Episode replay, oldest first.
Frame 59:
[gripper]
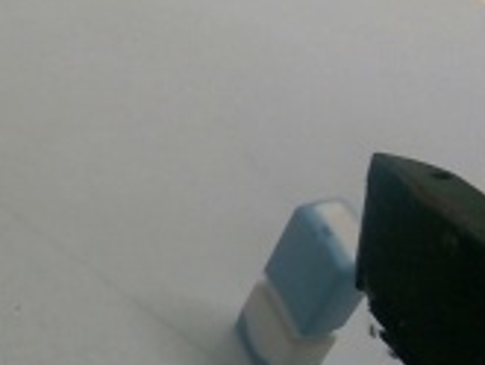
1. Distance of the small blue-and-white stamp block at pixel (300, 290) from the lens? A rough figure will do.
17 centimeters
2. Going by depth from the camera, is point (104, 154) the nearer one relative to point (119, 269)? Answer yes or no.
no
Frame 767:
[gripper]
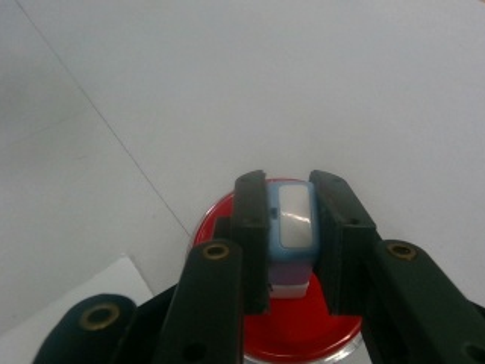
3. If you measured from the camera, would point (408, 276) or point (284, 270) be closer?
point (408, 276)
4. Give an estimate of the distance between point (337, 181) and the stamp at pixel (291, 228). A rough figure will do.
2 centimeters
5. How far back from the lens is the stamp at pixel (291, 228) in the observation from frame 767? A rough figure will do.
9 centimeters
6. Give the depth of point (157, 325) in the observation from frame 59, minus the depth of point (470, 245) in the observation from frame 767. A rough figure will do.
6 centimeters
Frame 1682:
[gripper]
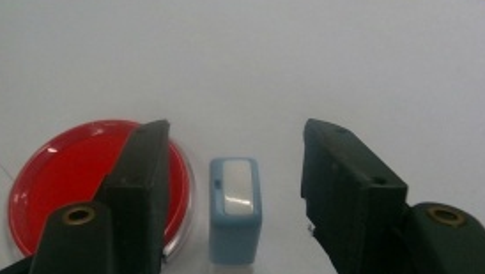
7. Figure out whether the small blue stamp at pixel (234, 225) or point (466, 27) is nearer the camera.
the small blue stamp at pixel (234, 225)
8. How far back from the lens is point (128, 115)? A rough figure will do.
20 centimeters
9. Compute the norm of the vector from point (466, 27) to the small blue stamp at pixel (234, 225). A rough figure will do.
23 centimeters
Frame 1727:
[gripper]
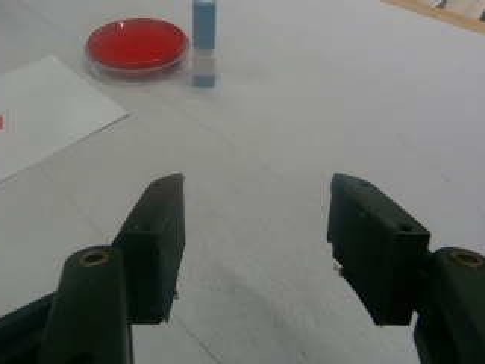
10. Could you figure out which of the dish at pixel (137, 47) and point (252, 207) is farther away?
the dish at pixel (137, 47)
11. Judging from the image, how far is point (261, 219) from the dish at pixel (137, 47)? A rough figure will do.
17 centimeters
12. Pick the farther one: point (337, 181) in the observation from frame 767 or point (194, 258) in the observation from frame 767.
point (337, 181) in the observation from frame 767
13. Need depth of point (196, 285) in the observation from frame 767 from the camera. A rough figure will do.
6 centimeters
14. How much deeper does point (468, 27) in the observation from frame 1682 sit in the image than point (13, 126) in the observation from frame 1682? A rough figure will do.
6 centimeters
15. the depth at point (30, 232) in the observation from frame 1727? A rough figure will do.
15 centimeters
